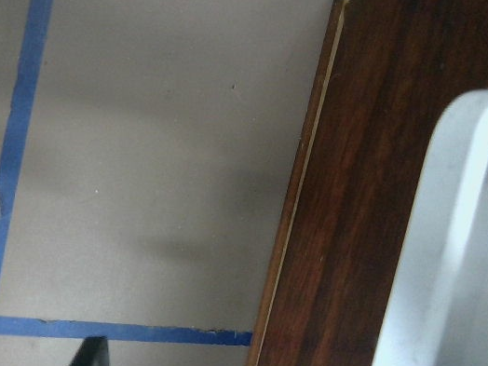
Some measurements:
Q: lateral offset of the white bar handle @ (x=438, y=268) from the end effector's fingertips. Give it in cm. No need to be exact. Maybe 6 cm to the right.
